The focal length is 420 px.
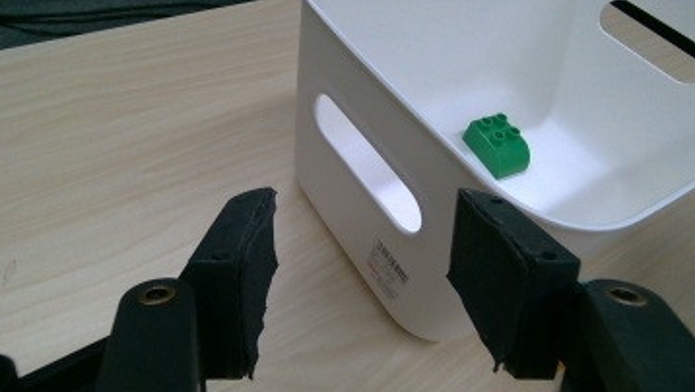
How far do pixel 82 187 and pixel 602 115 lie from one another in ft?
1.311

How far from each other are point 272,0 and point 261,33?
0.193 ft

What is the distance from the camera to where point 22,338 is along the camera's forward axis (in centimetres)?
22.2

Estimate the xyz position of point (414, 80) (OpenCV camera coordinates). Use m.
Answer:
(0.052, -0.090, 0.333)

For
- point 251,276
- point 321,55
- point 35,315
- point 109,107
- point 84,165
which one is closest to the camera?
point 251,276

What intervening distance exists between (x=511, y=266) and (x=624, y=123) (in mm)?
329

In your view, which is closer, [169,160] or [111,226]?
[111,226]

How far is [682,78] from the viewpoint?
47.8 cm

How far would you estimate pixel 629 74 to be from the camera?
0.324m

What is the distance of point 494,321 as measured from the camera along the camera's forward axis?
0.275 feet

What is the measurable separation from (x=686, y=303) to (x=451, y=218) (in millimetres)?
255

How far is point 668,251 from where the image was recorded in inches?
13.01

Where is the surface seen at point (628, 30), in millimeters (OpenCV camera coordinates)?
(339, -201, 524)

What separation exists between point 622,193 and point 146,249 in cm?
35.7

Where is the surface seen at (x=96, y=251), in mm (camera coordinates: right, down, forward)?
(-158, 35, 257)

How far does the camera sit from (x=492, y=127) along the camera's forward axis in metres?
0.348

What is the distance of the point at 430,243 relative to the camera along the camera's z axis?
0.181 m

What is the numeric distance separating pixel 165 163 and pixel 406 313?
0.656 ft

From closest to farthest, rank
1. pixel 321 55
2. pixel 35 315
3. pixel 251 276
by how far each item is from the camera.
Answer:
1. pixel 251 276
2. pixel 321 55
3. pixel 35 315

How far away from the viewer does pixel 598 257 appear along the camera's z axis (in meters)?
0.316

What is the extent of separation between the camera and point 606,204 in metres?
0.340

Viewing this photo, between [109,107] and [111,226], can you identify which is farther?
[109,107]

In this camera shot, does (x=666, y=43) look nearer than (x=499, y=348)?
No
